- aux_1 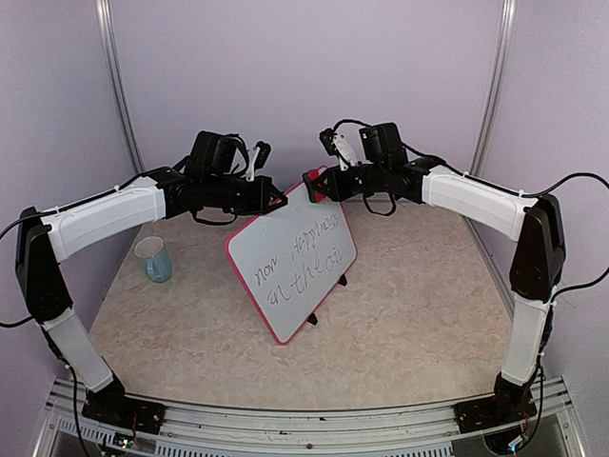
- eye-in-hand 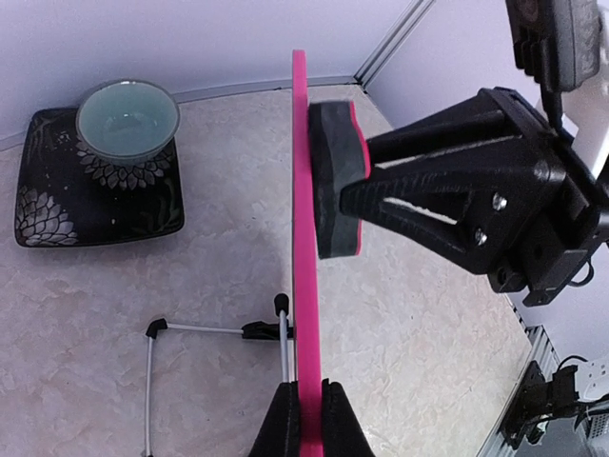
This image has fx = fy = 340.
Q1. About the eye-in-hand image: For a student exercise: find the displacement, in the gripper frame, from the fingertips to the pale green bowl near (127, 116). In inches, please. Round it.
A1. Reaching the pale green bowl near (127, 116) means the fingers travel 8in to the left, 2in up and 12in forward.

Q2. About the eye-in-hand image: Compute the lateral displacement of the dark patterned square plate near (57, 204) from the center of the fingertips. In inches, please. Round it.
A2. The TCP must translate sideways to align with the dark patterned square plate near (57, 204), by 11in to the left.

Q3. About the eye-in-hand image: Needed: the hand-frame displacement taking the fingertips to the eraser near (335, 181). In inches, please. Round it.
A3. Using the gripper's own axes, the move from the fingertips to the eraser near (335, 181) is 0in to the right, 2in up and 2in forward.

